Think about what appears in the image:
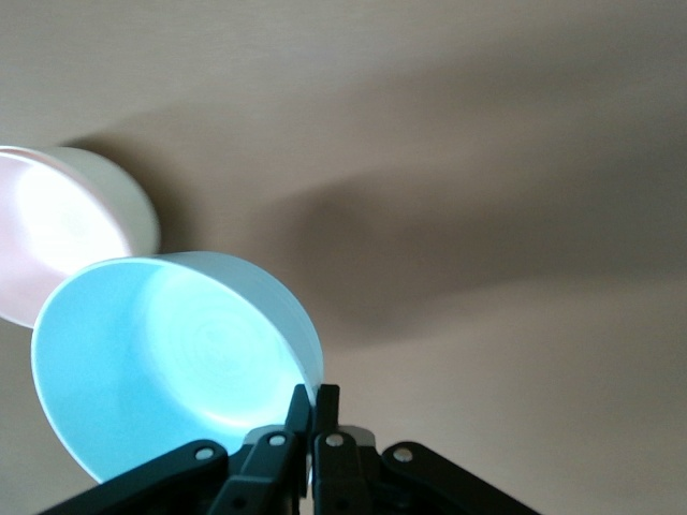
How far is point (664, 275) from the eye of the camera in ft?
0.788

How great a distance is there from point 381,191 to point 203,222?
0.121 m

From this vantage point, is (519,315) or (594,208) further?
(519,315)

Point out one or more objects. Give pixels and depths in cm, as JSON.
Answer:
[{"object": "white bowl", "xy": [135, 215], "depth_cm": 25.6}]

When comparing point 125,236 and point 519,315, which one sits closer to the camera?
point 125,236

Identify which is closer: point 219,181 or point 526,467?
point 219,181

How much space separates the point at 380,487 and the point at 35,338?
0.437ft

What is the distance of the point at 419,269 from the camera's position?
0.869 feet

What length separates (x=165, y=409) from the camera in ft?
0.623

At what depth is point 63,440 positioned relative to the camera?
160 mm

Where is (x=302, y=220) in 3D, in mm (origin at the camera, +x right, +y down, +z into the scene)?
(-28, -25, 264)

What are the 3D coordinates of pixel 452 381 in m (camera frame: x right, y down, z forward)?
(0.077, 0.089, 0.300)

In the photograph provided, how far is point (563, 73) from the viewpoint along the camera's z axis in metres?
0.204

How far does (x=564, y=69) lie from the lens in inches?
7.99

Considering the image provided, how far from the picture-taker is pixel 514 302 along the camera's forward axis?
0.865 feet

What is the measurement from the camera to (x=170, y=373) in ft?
0.632

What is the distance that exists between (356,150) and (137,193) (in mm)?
144

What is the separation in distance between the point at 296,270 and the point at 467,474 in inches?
7.69
